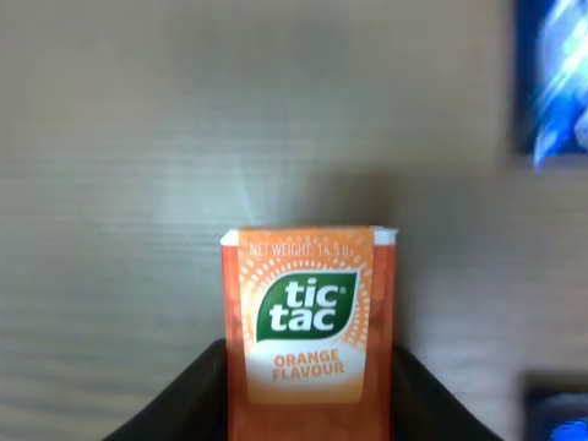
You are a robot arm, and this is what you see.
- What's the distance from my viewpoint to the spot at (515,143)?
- From the viewpoint of this photo, the spot at (515,143) is 134 mm away.
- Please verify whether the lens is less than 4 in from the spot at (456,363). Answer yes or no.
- no
